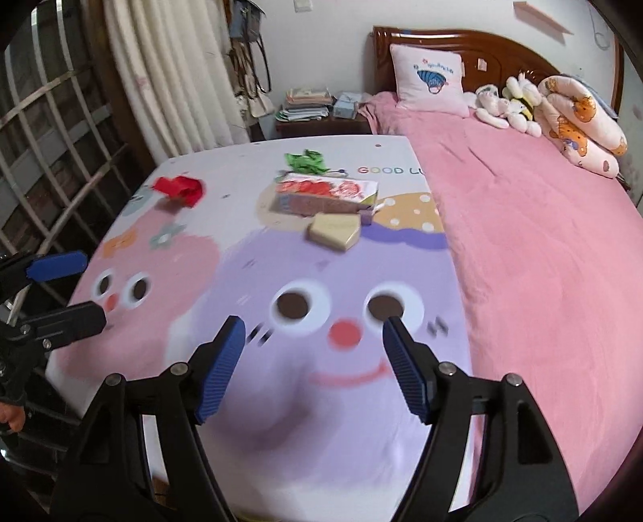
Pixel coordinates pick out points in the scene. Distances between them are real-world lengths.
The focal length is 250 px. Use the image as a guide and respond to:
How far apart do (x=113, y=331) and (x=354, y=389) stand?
14.25 inches

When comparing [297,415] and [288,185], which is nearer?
[297,415]

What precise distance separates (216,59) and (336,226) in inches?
37.49

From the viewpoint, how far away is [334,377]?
0.737 ft

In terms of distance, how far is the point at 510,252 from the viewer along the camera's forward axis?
0.45 m

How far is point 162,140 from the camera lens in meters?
0.69

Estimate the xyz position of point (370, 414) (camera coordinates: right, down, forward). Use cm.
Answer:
(5.1, 15.3, 19.5)

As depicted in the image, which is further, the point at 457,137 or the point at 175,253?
the point at 457,137

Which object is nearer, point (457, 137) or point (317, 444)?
point (317, 444)

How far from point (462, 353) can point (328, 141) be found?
500 mm

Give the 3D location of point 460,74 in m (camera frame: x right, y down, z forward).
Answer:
(0.771, -0.964, 0.899)

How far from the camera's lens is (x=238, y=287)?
0.31 m

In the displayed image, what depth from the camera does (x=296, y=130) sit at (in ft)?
3.77

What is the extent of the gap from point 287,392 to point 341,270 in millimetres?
159

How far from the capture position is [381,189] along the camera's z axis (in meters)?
0.40

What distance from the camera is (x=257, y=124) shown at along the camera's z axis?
1.31 metres

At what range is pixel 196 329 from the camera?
10.75 inches

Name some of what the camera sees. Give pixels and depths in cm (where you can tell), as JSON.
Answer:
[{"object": "pink bed", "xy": [543, 241]}, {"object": "tan cardboard box", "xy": [334, 232], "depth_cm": 31.7}, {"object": "crumpled green wrapper", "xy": [306, 161], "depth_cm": 40.4}, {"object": "red paper packet", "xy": [179, 189], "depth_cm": 40.0}, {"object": "long strawberry-printed carton", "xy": [326, 195], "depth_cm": 33.8}, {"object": "cartoon-printed mat", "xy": [322, 442], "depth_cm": 18.3}]
